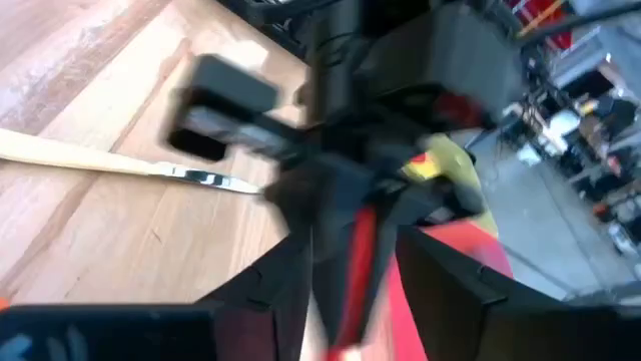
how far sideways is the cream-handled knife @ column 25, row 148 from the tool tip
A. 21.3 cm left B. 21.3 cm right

A

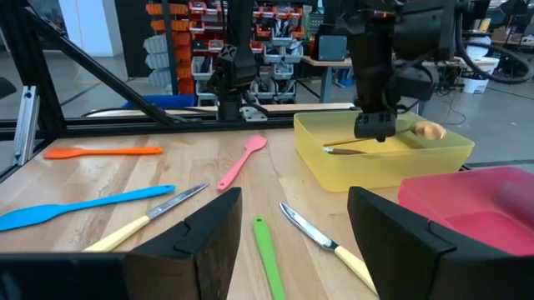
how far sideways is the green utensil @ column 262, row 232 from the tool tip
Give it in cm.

1.9 cm left.

